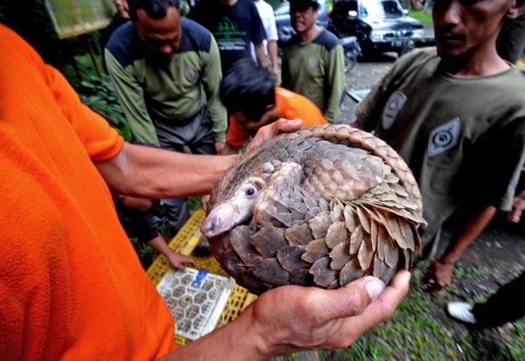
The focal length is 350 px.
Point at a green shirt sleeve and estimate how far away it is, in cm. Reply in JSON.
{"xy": [213, 91], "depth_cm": 157.7}
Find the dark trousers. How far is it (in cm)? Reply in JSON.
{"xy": [180, 143], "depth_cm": 163.3}
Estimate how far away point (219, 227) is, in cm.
66.9
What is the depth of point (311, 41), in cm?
163.9
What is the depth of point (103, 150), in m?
0.827
